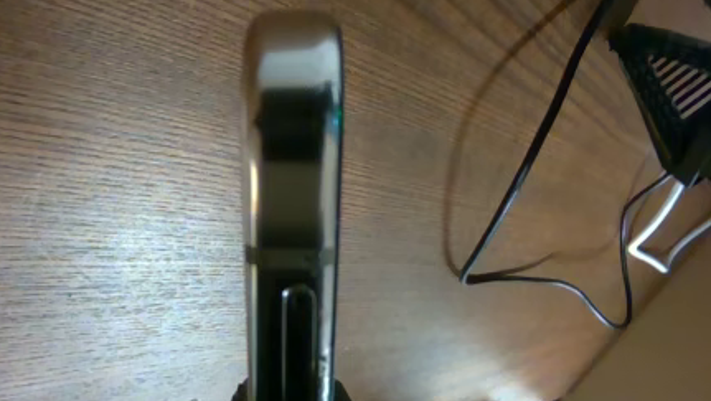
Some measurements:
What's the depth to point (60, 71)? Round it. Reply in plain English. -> Point (60, 71) appears at a camera distance of 13cm.
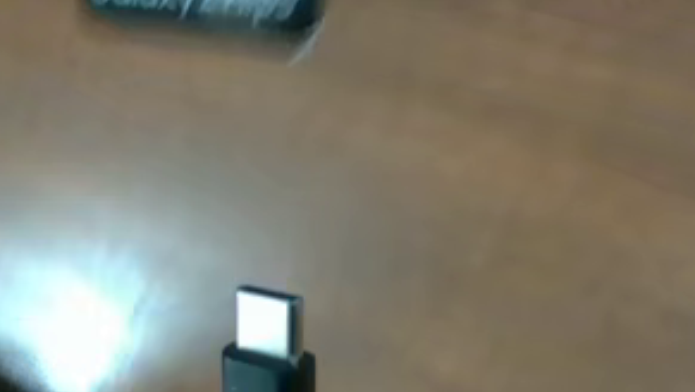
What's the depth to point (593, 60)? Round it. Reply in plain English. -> Point (593, 60) appears at a camera distance of 36cm.
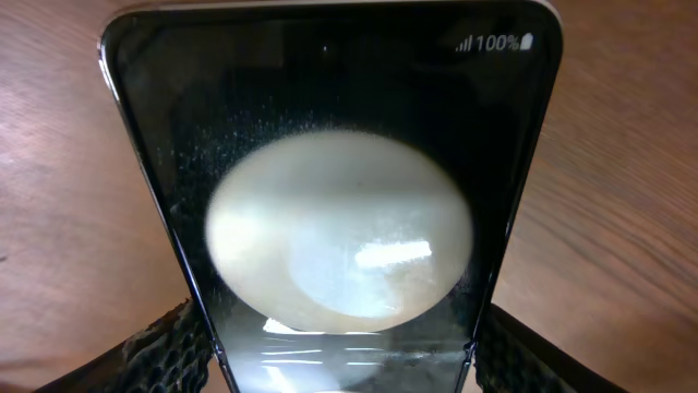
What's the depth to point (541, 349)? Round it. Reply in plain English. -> Point (541, 349) appears at a camera distance of 7cm.
